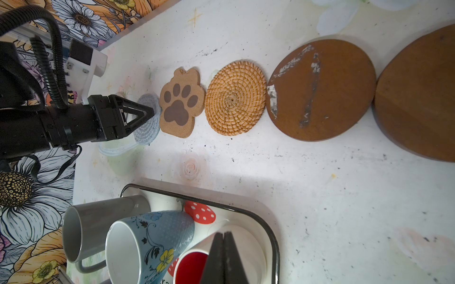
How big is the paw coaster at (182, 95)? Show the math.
Actual size ≈ 11.9 cm
Edge pixels: (178, 136), (184, 70)
Apparent size = √((184 - 178)² + (136 - 70)²) = 66 px
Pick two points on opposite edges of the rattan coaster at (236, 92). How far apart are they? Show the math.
Actual size ≈ 10.6 cm
Edge pixels: (232, 135), (238, 61)
Apparent size = √((238 - 232)² + (135 - 61)²) = 74 px
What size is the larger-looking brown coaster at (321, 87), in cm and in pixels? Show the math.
Actual size ≈ 10.8 cm
Edge pixels: (297, 48), (344, 131)
Apparent size = √((344 - 297)² + (131 - 48)²) = 95 px
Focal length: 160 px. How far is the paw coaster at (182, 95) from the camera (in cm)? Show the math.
Distance from the camera = focal length × actual size / apparent size = 160 × 11.9 / 66 = 28.8 cm
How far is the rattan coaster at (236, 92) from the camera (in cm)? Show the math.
Distance from the camera = focal length × actual size / apparent size = 160 × 10.6 / 74 = 22.9 cm
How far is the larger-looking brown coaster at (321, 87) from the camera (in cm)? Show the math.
Distance from the camera = focal length × actual size / apparent size = 160 × 10.8 / 95 = 18.2 cm
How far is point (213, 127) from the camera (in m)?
0.26
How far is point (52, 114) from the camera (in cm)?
21.6
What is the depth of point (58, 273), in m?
0.58
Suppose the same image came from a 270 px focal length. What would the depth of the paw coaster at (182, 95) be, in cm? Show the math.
Distance from the camera = focal length × actual size / apparent size = 270 × 11.9 / 66 = 48.7 cm
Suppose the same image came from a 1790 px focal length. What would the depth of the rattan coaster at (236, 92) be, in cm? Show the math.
Distance from the camera = focal length × actual size / apparent size = 1790 × 10.6 / 74 = 256.4 cm
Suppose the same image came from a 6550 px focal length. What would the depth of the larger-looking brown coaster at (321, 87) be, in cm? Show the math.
Distance from the camera = focal length × actual size / apparent size = 6550 × 10.8 / 95 = 744.6 cm
